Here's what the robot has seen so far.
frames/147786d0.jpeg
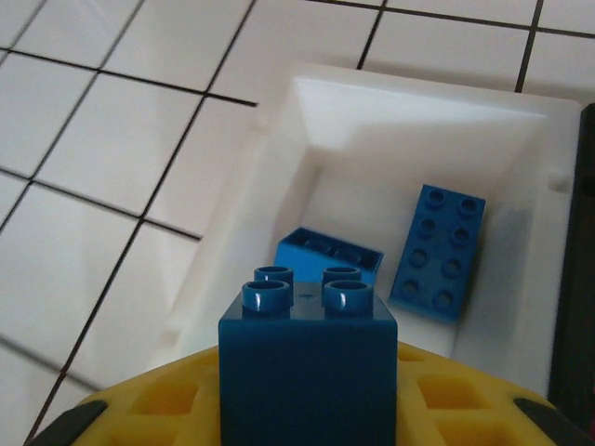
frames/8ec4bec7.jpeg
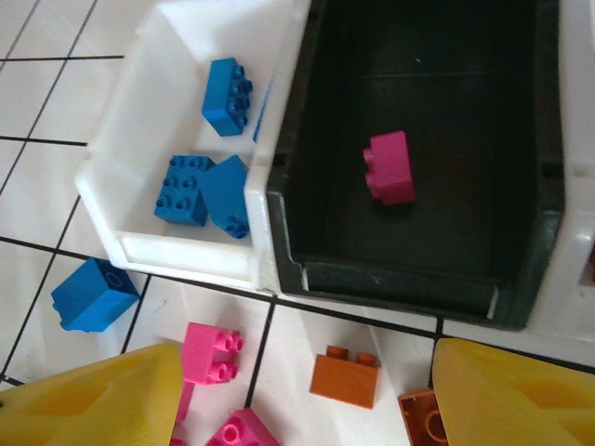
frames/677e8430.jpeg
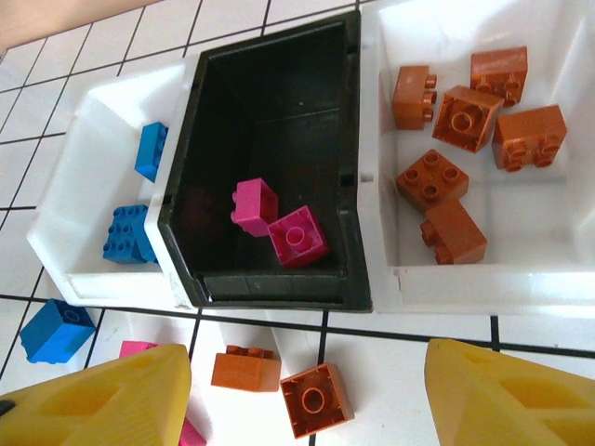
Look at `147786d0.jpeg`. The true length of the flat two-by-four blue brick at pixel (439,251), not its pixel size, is 6.4 cm.
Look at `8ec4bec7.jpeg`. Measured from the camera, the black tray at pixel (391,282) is 18.0 cm away.
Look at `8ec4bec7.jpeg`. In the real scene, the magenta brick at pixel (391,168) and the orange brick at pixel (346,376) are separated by 11.3 cm, point to point.
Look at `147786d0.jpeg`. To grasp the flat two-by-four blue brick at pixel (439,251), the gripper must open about 3.2 cm.
